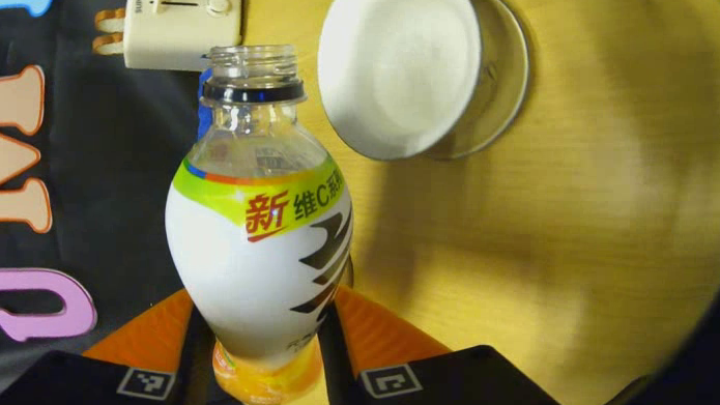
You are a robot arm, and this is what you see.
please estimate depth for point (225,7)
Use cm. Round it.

33 centimetres

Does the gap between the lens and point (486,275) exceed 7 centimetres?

yep

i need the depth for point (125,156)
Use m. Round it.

0.54 metres

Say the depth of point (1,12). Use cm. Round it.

25 centimetres

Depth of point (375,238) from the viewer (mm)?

226 millimetres

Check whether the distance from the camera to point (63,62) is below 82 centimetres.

yep

